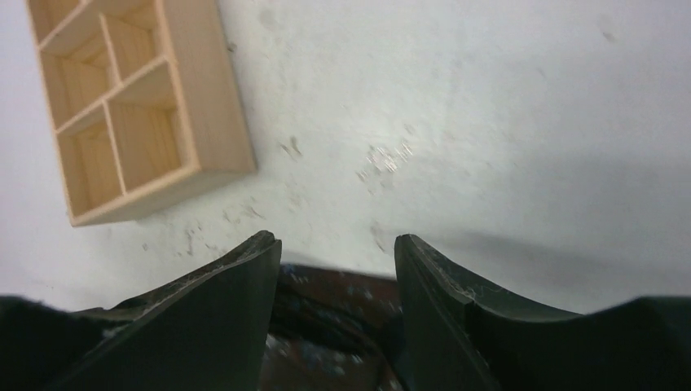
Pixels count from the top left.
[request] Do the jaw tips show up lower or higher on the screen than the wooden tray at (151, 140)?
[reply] Lower.
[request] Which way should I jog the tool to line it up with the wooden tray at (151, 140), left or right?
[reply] Left.
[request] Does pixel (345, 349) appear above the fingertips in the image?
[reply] No.
